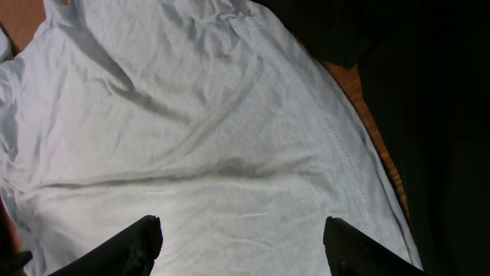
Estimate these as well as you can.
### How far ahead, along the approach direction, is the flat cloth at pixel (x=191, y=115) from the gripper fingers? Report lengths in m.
Roughly 0.163 m

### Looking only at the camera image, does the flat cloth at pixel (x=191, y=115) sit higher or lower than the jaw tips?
Higher

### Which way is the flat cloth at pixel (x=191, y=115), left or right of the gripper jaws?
Left

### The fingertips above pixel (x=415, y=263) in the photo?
Yes

